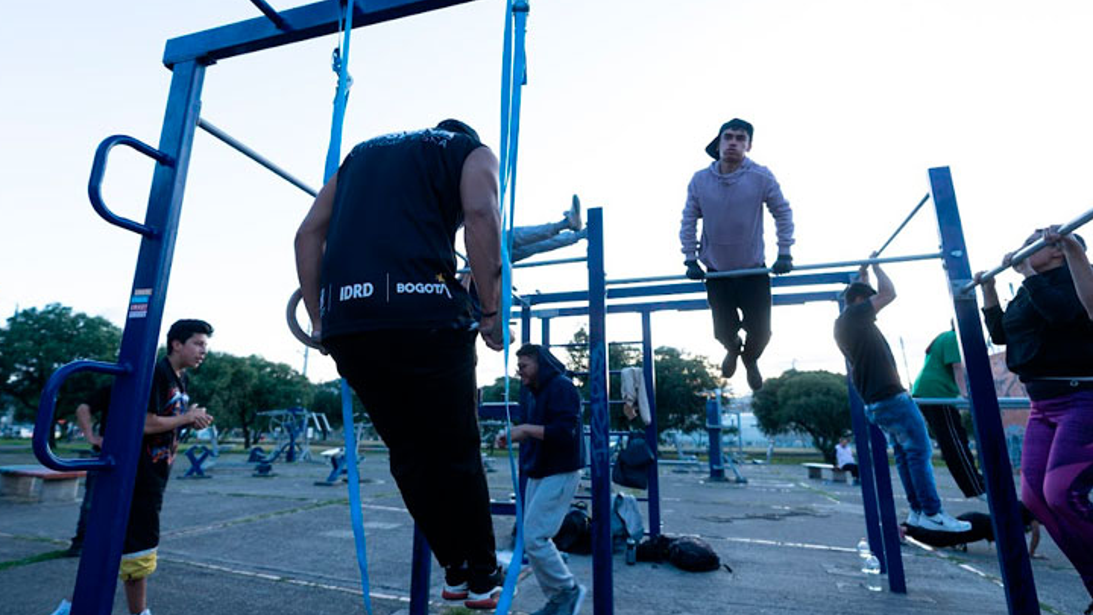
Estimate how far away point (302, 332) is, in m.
2.365
